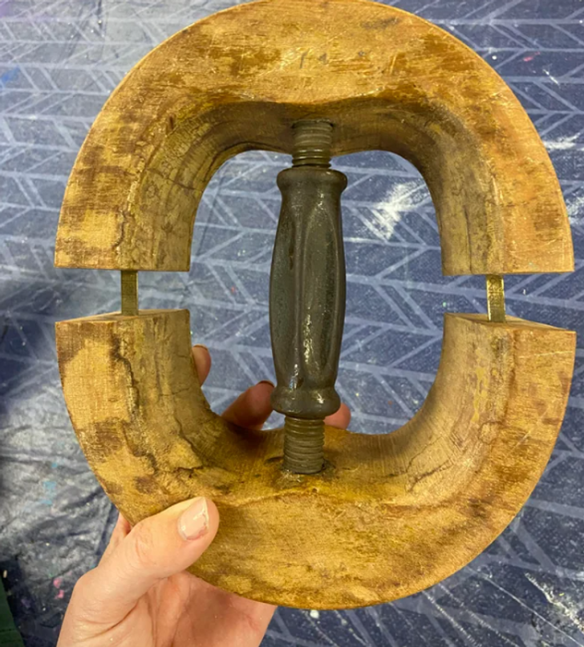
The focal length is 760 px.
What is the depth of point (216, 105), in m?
0.269
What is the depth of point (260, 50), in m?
0.263
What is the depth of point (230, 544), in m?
0.271
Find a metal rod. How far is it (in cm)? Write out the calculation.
Position in the image: (306, 296)
Opposite edges: (302, 471), (311, 120)
Size in the image = sqrt((311 - 302)^2 + (471 - 120)^2) = 351 px
True size: about 13.0 cm
Depth = focal length * true size / size in the image = 760 * 13.0 / 351 = 28.1 cm
